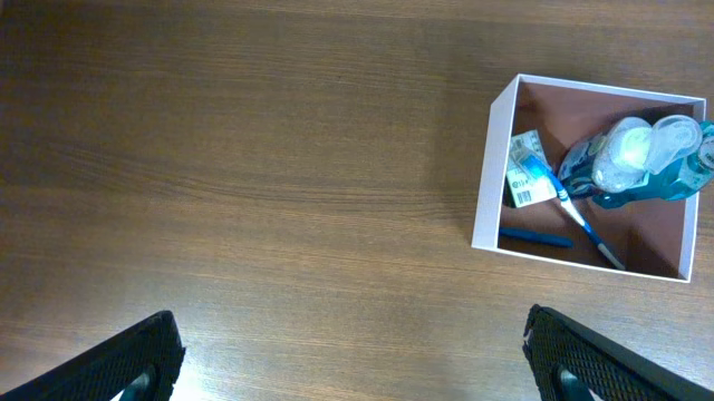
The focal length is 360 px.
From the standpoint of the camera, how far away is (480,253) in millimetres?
457

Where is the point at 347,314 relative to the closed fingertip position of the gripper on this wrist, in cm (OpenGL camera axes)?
(-1.3, -11.0, -36.3)

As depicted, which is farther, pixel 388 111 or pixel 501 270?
pixel 388 111

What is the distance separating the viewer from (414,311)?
45.4cm

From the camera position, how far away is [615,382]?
64 millimetres

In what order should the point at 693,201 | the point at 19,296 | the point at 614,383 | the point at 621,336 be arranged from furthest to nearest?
the point at 19,296
the point at 621,336
the point at 693,201
the point at 614,383

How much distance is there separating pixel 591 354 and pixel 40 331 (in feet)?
2.096

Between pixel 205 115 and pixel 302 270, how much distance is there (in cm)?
25.1

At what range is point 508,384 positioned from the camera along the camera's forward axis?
439mm

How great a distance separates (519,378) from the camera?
43.9 centimetres

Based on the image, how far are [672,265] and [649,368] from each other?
1.353ft

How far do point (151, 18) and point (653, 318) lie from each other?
30.70 inches

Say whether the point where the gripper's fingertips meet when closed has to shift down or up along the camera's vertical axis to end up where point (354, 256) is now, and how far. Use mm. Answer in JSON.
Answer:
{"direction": "down", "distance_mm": 37}

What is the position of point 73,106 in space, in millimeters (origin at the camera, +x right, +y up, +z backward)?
(-407, 136, -511)

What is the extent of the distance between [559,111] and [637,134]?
0.142m

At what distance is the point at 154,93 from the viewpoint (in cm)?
50.6

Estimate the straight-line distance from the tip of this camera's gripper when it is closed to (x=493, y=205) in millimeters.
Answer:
327

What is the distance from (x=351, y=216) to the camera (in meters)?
0.471

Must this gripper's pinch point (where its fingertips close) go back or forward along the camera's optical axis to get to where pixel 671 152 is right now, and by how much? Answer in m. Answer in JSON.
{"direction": "forward", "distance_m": 0.206}

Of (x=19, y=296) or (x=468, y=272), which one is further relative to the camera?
(x=19, y=296)

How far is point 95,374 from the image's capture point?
0.065 m

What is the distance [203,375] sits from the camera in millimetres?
460

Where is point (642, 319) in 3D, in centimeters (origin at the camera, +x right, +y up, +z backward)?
(34.6, -14.4, -43.8)

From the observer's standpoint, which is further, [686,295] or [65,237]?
[65,237]

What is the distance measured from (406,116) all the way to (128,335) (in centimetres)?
44.3

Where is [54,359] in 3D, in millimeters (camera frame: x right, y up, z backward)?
(-402, -209, -473)

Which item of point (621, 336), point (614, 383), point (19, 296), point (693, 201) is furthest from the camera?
point (19, 296)
